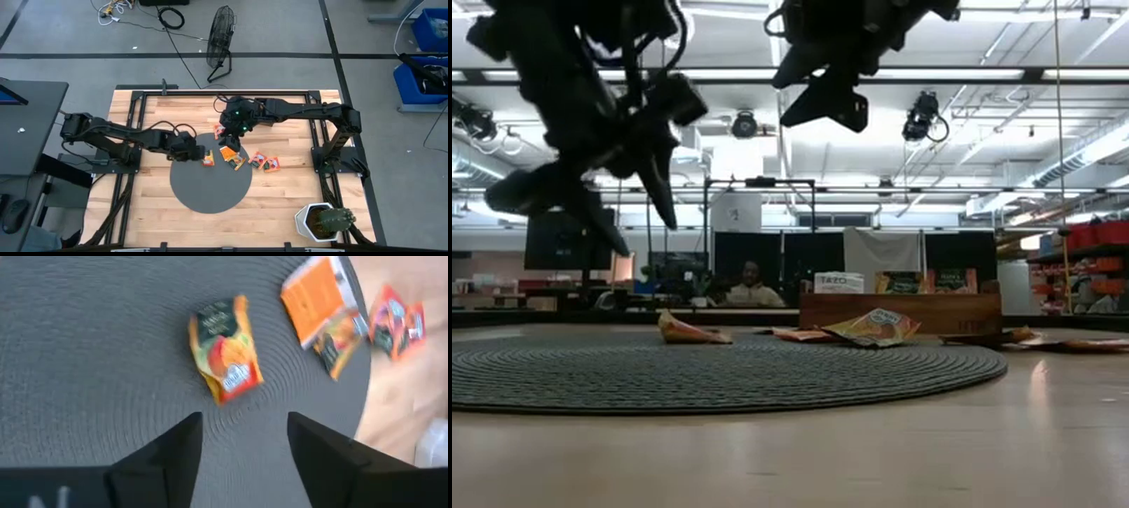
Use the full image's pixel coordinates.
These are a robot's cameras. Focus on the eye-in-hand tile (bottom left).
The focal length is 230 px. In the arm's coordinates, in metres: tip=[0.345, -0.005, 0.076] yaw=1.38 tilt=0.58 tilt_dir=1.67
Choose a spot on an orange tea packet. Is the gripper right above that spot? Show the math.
Orange tea packet: pixel (224, 348)
Going straight down, the gripper lands at: (182, 391)
Gap right in the image ≈ 0.022 m
Gap up in the image ≈ 0.033 m
Image right, in the arm's axes = (cos(yaw), sin(yaw)) = (cos(1.38), sin(1.38)) = (0.190, 0.982)
Image up, in the arm's axes = (-sin(yaw), cos(yaw)) = (-0.982, 0.190)
Move = gap right * image right + gap up * image up = 0.022 * (0.190, 0.982) + 0.033 * (-0.982, 0.190) = (-0.028, 0.028) m
Goal = tip + move = (0.345, -0.005) + (-0.028, 0.028) = (0.317, 0.023) m
Length of the move = sqrt((-0.028)^2 + 0.028^2) = 0.040 m
Lined up (within 0.02 m)? 0.040 >= 0.02, so no
